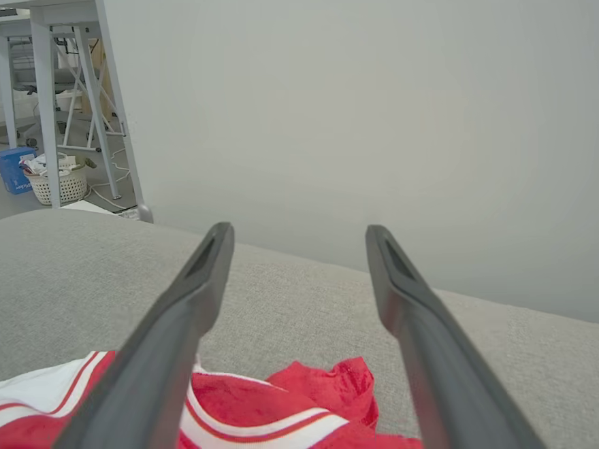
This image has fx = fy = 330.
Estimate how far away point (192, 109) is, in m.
0.679
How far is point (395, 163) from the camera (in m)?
0.538
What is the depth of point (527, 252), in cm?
50.0
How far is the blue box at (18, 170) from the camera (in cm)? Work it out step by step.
Real size ~ 21.1 cm
Edges: (14, 148), (23, 192)
Size in pixels = sqrt((23 - 14)**2 + (192 - 148)**2) = 45 px
Distance = focal length * real size / size in pixels = 330 * 21.1 / 45 = 154.7 cm
